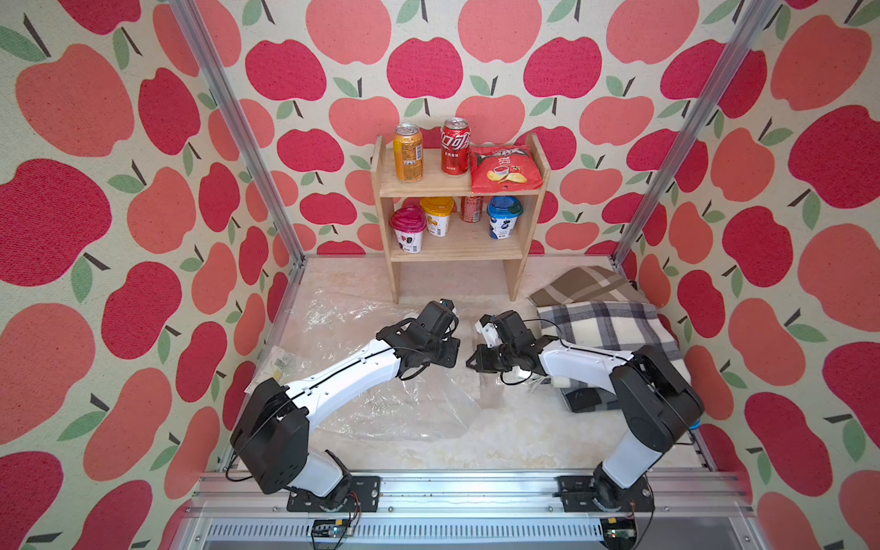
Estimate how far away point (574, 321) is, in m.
0.951
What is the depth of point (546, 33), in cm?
77.0
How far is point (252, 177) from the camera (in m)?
0.987
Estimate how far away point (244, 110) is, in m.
0.878
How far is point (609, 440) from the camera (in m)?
0.828
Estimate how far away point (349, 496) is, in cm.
74.9
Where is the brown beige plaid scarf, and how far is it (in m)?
(588, 282), 1.100 m
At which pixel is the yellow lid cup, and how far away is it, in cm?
(437, 211), 92.4 cm
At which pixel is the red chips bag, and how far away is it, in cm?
(493, 169), 76.4 cm
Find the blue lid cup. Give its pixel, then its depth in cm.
(503, 212), 92.5 cm
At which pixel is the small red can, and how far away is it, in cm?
(471, 208), 98.0 cm
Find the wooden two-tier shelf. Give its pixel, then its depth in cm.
(465, 244), 98.2 cm
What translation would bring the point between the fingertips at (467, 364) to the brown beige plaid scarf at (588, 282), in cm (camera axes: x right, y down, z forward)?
41.3, -22.7, 18.6
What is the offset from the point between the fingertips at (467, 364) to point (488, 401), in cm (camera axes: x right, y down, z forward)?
5.6, 9.5, -1.3
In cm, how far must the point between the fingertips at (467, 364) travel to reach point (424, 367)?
21.4
